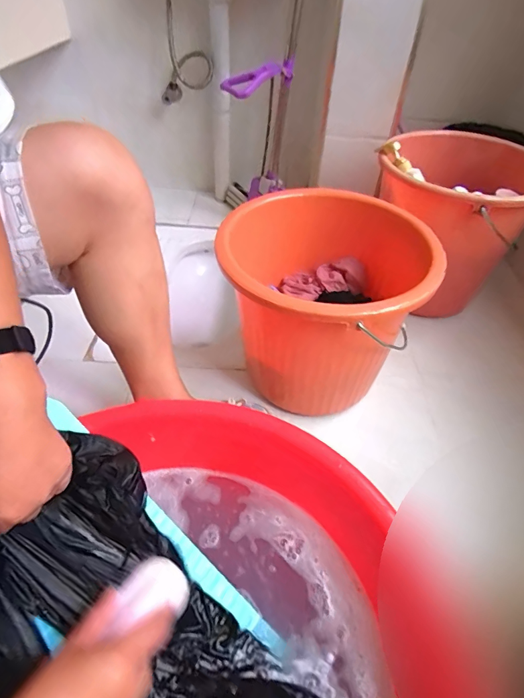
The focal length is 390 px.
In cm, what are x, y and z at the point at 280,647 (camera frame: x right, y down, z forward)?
(2.1, 33.8, 44.6)

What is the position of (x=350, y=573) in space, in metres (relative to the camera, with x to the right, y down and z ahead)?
(0.112, 0.284, 0.493)

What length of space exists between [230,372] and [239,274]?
32.9cm

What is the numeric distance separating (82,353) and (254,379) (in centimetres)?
36.9

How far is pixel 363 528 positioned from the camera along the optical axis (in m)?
0.467

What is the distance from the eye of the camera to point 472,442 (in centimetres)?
73.0

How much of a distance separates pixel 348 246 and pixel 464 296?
29.5cm

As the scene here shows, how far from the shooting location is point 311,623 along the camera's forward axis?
46.2 cm

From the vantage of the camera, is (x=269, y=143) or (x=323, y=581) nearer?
(x=323, y=581)

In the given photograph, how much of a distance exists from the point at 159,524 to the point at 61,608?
0.382ft

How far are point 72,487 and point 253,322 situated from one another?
0.345m

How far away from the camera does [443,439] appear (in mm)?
748

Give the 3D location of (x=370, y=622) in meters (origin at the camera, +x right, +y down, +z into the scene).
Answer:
(0.128, 0.323, 0.462)

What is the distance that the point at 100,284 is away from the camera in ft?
1.525

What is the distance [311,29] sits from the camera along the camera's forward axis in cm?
88.7

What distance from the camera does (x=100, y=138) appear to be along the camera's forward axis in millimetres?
391

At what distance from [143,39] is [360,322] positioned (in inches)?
37.78

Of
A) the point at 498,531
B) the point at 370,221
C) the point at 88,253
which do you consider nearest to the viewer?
the point at 88,253

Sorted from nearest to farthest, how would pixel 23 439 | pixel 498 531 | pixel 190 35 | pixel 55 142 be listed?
pixel 23 439
pixel 55 142
pixel 498 531
pixel 190 35

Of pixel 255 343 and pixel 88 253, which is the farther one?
pixel 255 343

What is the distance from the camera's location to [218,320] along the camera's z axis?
122.2cm

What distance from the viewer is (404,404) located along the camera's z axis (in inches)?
31.80
